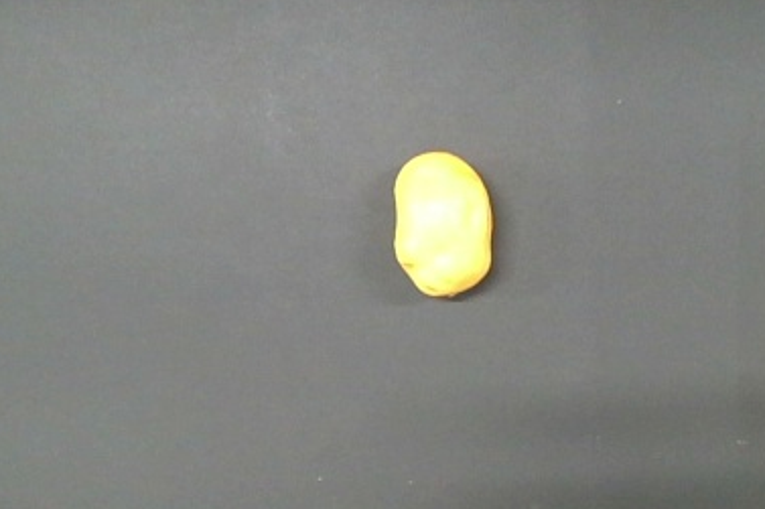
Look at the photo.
**How long would the yellow potato located at (x=445, y=222) be if I held it up to a ruler? Answer in a sentence.**
The longest visible dimension of the yellow potato located at (x=445, y=222) is 9.3 centimetres.

**Looking at the picture, what's the actual width of the yellow potato located at (x=445, y=222)? Answer in a sentence.**
Side to side, the width of the yellow potato located at (x=445, y=222) is about 6.4 centimetres.

